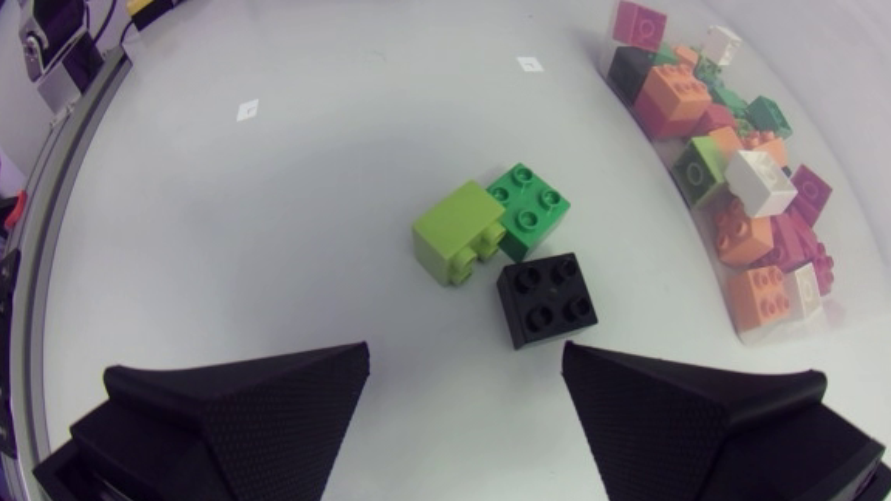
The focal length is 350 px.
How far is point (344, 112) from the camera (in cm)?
18.8
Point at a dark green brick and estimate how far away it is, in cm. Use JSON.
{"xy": [528, 207], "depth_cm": 14.6}
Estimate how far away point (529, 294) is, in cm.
13.4
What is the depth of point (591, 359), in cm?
8.9
